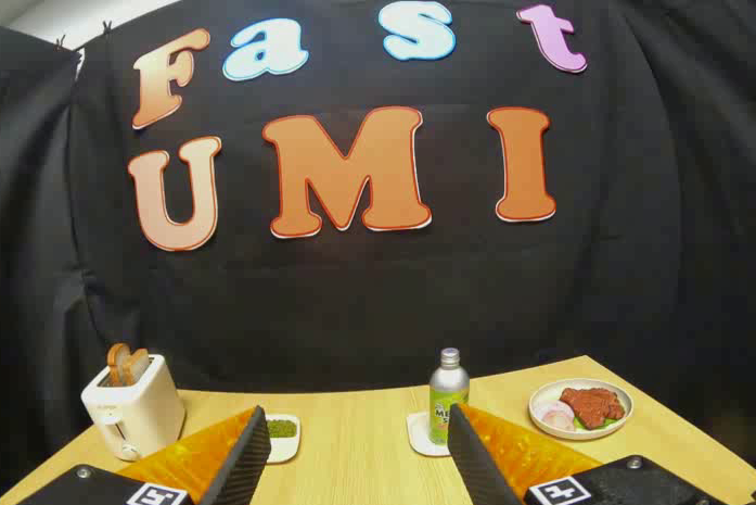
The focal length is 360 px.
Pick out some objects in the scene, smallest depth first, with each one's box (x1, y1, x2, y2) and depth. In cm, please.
red meat: [560, 389, 625, 429]; 45.0 cm
green bottle: [428, 348, 470, 445]; 45.4 cm
bread slice: [119, 349, 150, 386]; 47.6 cm
small white square plate: [266, 414, 303, 464]; 49.2 cm
small white square plate: [406, 411, 450, 456]; 55.0 cm
blue letter: [379, 1, 456, 61]; 64.2 cm
blue letter: [223, 18, 309, 80]; 66.8 cm
orange letter: [132, 28, 210, 129]; 69.3 cm
orange letter: [264, 106, 432, 238]; 70.6 cm
orange letter: [488, 108, 556, 223]; 71.0 cm
orange letter: [128, 137, 221, 251]; 75.2 cm

